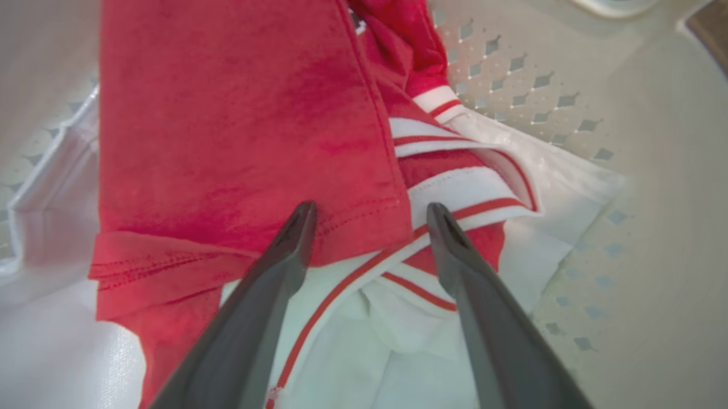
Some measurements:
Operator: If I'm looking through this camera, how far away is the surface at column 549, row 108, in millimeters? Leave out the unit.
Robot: 118
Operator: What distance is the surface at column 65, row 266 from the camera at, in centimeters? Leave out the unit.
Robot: 10.8
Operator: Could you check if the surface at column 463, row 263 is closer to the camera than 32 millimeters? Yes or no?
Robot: no
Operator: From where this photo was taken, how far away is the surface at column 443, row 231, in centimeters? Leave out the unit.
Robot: 8.8
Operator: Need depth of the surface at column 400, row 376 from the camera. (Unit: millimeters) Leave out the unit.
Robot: 143
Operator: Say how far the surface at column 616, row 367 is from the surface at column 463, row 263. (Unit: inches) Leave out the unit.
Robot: 3.0
